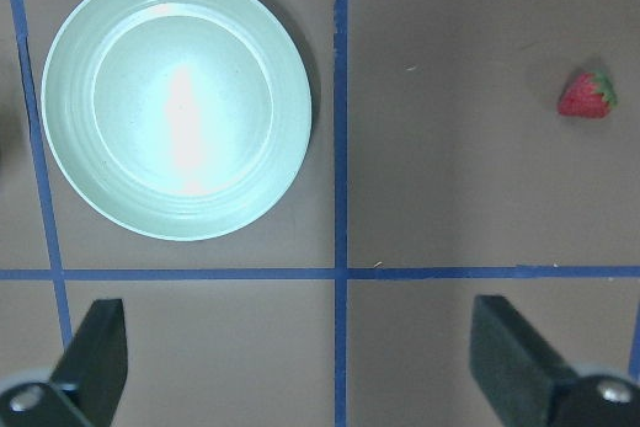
> Pulling the plate @ <176, 103> to centre it in the picture: is the trailing edge its left or right side?
Left
> If a perception system reported the strawberry @ <588, 97>'s side relative to the gripper in the camera view without error, which side would it report, left or right?
Right
